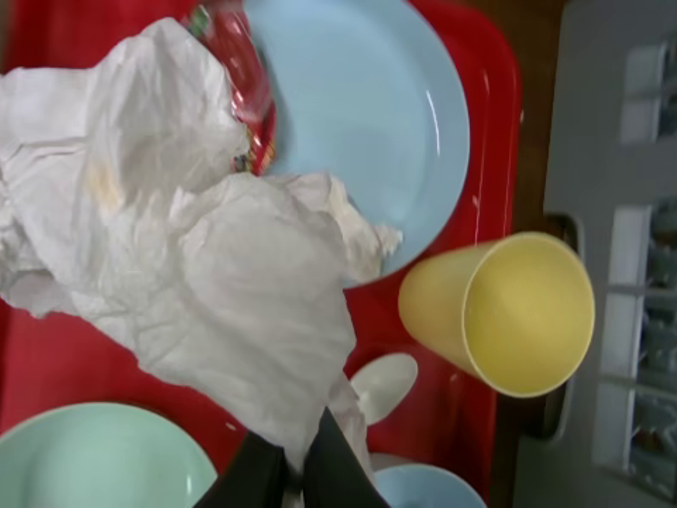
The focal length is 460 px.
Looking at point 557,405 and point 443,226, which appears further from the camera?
point 557,405

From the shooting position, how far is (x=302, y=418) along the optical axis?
0.259ft

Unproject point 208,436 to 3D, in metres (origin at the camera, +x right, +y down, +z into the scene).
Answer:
(-0.074, 0.104, 0.254)

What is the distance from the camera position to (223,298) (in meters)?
0.09

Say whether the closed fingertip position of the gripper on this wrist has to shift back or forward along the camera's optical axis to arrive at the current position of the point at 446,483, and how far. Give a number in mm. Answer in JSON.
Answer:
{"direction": "forward", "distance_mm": 154}

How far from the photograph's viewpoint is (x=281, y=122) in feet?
0.89

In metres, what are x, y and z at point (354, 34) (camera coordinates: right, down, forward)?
(0.009, -0.135, 0.283)

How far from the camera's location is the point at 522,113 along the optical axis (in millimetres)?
329

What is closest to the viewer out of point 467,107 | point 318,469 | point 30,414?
point 318,469

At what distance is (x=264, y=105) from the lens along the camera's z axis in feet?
0.80

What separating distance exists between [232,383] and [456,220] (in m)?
0.25

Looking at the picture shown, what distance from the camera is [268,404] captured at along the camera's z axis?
0.268 feet

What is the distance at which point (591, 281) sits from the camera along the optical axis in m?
0.29

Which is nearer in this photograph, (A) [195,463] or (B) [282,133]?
(A) [195,463]

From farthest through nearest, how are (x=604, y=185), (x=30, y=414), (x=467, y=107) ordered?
(x=467, y=107), (x=604, y=185), (x=30, y=414)

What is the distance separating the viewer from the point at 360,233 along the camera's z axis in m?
0.25

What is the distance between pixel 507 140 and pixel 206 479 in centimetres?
27.7

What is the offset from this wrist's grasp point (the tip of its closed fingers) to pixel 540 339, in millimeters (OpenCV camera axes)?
(116, 11, 156)

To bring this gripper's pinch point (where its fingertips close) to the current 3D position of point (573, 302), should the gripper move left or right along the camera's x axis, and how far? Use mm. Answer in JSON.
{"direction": "right", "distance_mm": 126}

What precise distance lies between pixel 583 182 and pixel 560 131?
0.04m

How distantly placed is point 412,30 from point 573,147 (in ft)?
0.44

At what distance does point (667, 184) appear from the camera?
25.7cm

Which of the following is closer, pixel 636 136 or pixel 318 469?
pixel 318 469

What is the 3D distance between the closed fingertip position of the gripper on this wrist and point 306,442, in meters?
0.02

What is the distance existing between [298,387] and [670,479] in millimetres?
244

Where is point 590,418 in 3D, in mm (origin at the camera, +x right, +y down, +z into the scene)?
(145, 96, 277)

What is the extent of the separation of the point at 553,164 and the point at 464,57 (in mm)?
96
